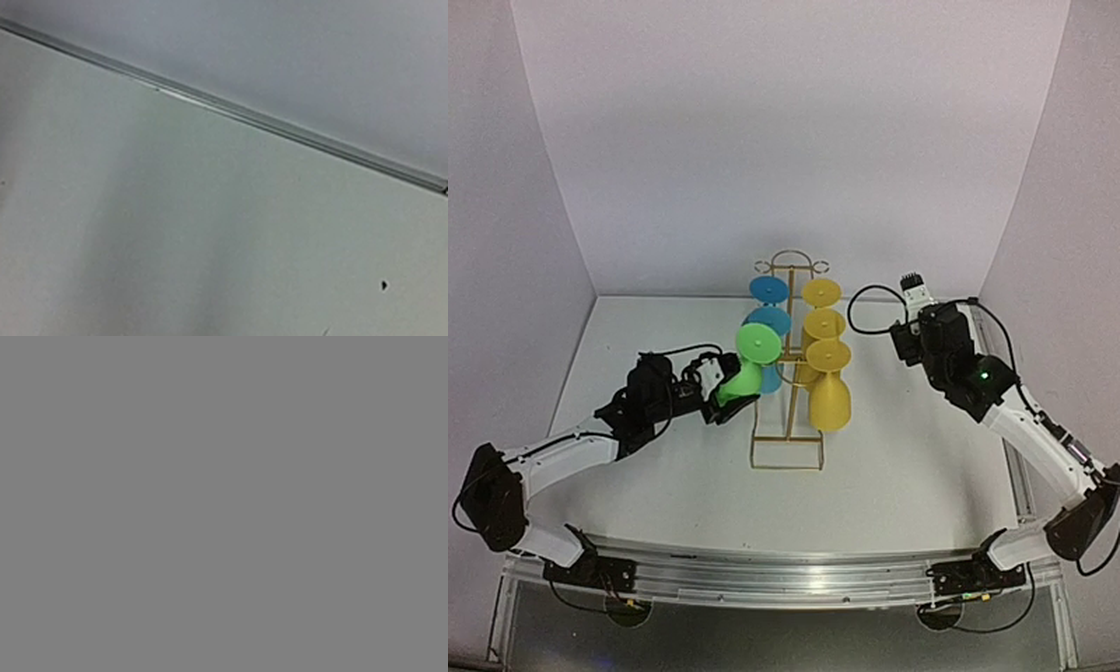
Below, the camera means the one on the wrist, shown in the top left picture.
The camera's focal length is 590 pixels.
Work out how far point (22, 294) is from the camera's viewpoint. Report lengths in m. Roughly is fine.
0.43 m.
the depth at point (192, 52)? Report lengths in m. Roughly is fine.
0.58 m.
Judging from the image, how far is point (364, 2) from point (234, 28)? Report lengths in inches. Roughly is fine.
5 in.
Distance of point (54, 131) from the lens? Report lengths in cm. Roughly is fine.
52 cm.
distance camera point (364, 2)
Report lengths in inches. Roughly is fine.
19 in.
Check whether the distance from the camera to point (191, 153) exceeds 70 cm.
No.
